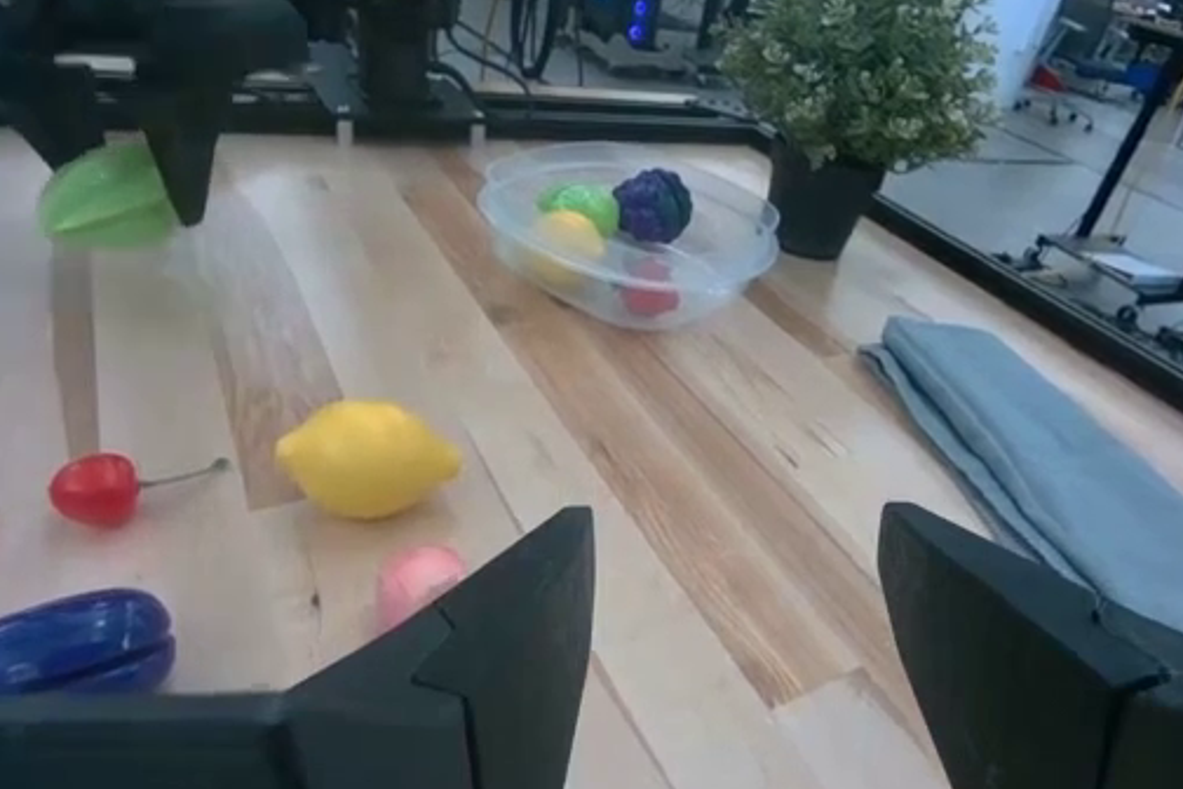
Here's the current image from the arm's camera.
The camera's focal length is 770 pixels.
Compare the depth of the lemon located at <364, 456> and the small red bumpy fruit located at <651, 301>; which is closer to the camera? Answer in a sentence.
Of the two, the lemon located at <364, 456> and the small red bumpy fruit located at <651, 301>, the one nearest the camera is the lemon.
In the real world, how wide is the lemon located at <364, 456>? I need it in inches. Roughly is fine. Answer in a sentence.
The real width of the lemon located at <364, 456> is roughly 2 in.
